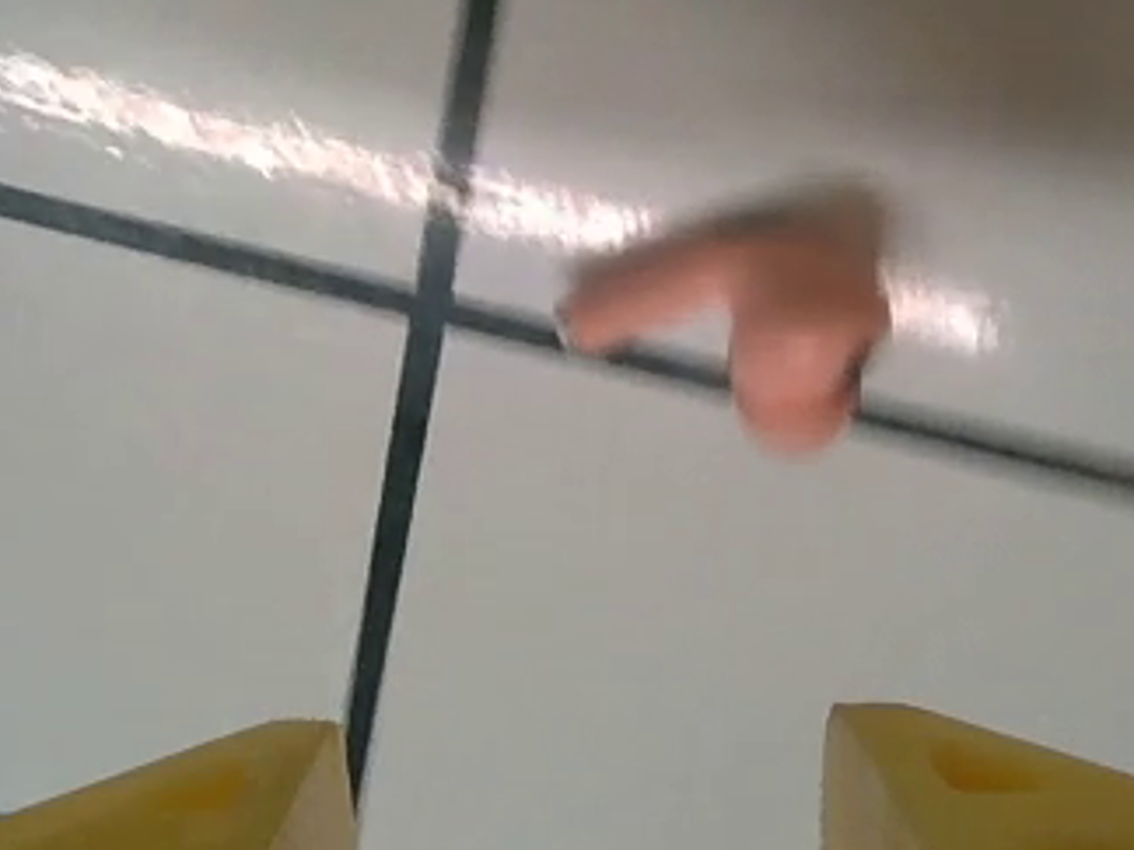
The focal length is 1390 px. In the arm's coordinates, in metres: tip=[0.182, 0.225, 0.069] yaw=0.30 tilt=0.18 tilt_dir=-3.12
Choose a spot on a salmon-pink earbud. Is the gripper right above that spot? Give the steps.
Salmon-pink earbud: pixel (789, 271)
Spot straight below the gripper: (674, 375)
Error right in the image ~ 0.012 m
Error up in the image ~ 0.014 m
Image right, in the arm's axes = (cos(yaw), sin(yaw)) = (cos(0.30), sin(0.30)) = (0.955, 0.296)
Image up, in the arm's axes = (-sin(yaw), cos(yaw)) = (-0.296, 0.955)
Move = error right * image right + error up * image up = 0.012 * (0.955, 0.296) + 0.014 * (-0.296, 0.955) = (0.007, 0.017) m
New position = tip + move = (0.182, 0.225) + (0.007, 0.017) = (0.189, 0.242) m
Length of the move = sqrt(0.007**2 + 0.017**2) = 0.018 m
Lined up (within 0.02 m)? 0.018 < 0.02, so yes
